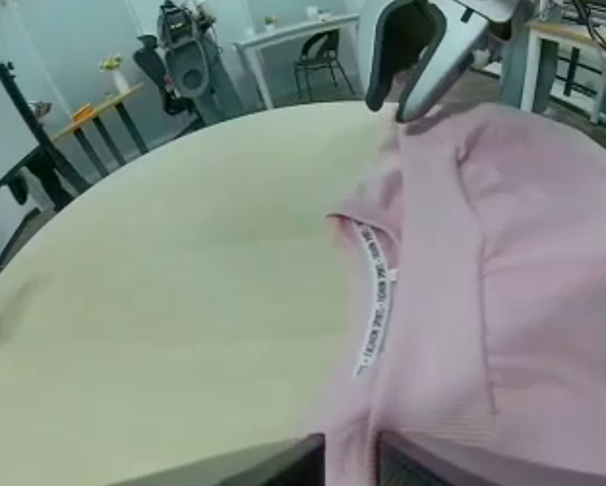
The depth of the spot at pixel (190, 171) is forty-two centimetres.
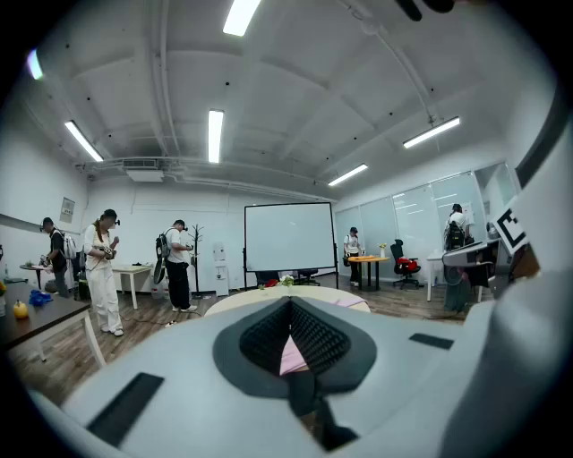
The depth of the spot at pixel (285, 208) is one hundred seventy-nine centimetres.
